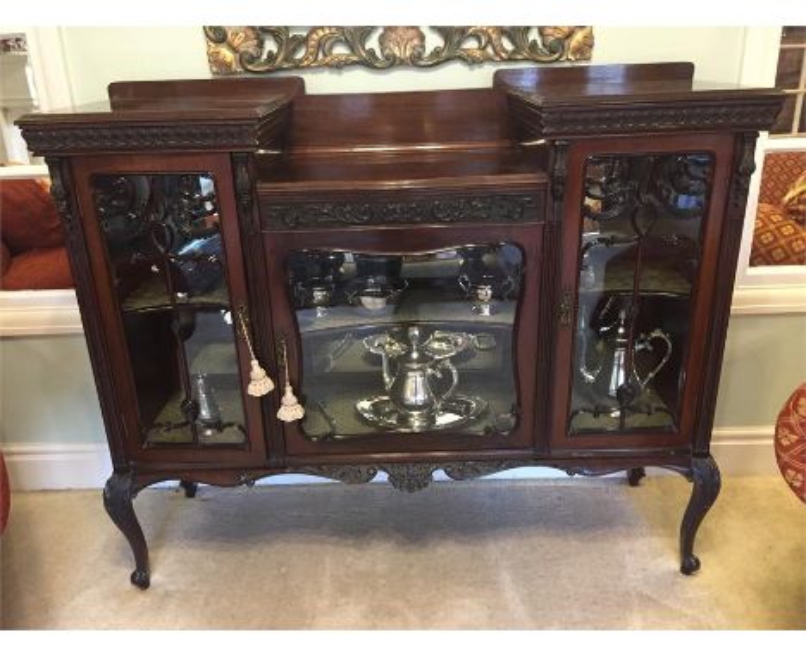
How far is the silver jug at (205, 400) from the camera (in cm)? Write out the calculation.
Endpoints: (195, 374), (213, 434)
True size ≈ 12.9 cm
Size in the image = √((213 - 195)² + (434 - 374)²) = 63 px
Focal length ≈ 680 px
Depth = focal length · true size / size in the image = 680 · 12.9 / 63 = 139.2 cm
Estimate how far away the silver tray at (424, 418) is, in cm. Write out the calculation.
Endpoints: (355, 410), (488, 409)
True size ≈ 28.0 cm
Size in the image = √((488 - 355)² + (410 - 409)²) = 133 px
Depth = focal length · true size / size in the image = 680 · 28.0 / 133 = 143.2 cm
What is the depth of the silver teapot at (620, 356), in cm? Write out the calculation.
Endpoints: (625, 307), (625, 408)
True size ≈ 20.7 cm
Size in the image = 408 - 307 = 101 px
Depth = focal length · true size / size in the image = 680 · 20.7 / 101 = 139.4 cm
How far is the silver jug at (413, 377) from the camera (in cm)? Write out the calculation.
Endpoints: (361, 400), (467, 399)
True size ≈ 22.4 cm
Size in the image = √((467 - 361)² + (400 - 399)²) = 106 px
Depth = focal length · true size / size in the image = 680 · 22.4 / 106 = 143.7 cm
